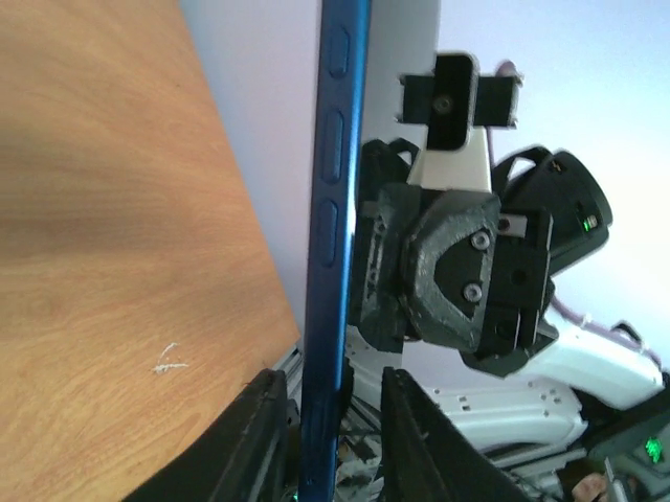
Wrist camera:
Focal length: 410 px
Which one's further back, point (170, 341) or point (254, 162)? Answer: point (254, 162)
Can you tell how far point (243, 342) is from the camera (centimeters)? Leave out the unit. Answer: 49.0
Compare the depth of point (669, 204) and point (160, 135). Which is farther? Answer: point (669, 204)
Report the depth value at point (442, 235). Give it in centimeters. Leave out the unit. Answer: 13.2
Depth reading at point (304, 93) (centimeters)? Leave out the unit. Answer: 74.0
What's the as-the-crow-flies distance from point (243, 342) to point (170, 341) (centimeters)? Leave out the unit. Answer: 14.4
